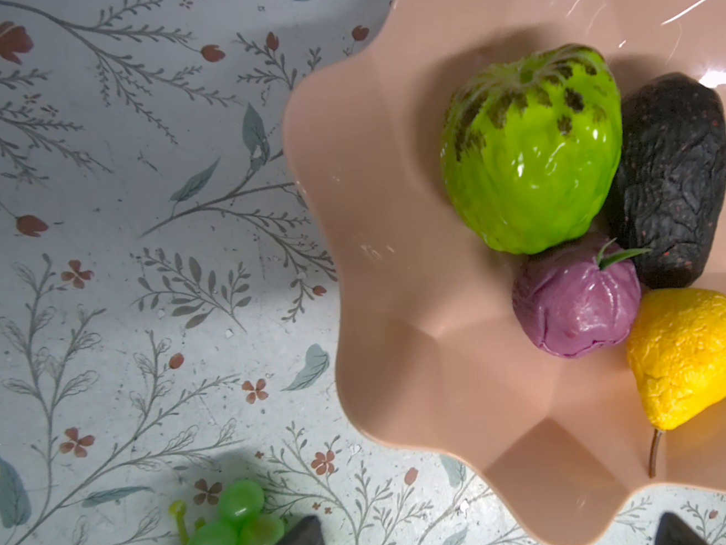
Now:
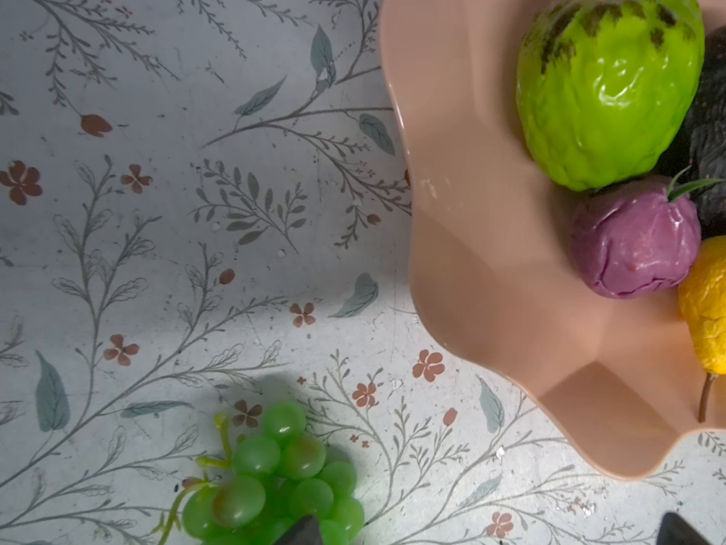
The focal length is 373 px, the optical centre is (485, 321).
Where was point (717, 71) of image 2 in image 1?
[643, 132]
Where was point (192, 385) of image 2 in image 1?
[151, 470]
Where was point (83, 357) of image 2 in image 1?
[39, 453]
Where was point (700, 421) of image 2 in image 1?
[650, 476]
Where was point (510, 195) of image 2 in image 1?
[452, 260]
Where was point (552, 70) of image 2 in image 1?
[466, 158]
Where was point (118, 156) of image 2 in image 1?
[57, 254]
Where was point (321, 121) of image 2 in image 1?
[258, 198]
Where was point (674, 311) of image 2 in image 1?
[624, 361]
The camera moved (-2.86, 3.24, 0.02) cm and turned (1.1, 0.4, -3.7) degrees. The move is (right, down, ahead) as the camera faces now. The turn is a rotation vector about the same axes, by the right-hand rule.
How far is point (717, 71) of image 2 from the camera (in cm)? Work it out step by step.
Match in image 1: (643, 132)
Lens distortion: small, but non-square pixels can throw off triangulation
Depth by eye ≈ 15.6 cm
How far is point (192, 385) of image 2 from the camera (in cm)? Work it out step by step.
Match in image 1: (151, 470)
Lens distortion: small, but non-square pixels can throw off triangulation
Depth by eye ≈ 18.4 cm
